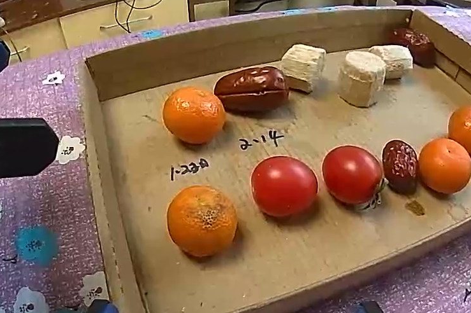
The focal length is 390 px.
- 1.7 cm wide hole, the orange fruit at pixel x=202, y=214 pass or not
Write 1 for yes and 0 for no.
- 0
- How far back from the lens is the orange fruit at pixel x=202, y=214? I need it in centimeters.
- 17.0 cm
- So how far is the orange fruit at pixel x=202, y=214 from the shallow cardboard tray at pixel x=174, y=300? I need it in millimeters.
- 42 mm
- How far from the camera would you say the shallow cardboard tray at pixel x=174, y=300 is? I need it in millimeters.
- 173 mm
